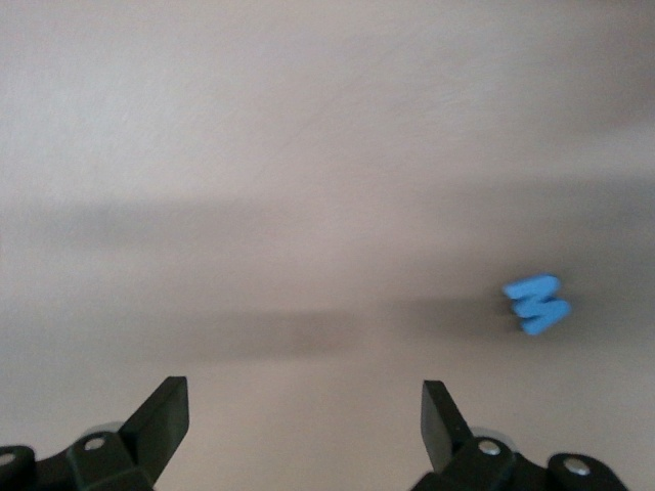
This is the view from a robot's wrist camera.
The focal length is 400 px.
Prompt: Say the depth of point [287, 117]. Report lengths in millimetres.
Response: 248 millimetres.

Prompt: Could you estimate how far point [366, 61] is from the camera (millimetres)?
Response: 239 millimetres.

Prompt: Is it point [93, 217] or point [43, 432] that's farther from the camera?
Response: Point [43, 432].

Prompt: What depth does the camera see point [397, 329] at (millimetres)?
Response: 277 millimetres.

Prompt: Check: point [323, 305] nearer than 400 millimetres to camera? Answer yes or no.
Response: Yes.

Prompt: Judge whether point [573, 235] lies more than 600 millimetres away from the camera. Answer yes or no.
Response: No.

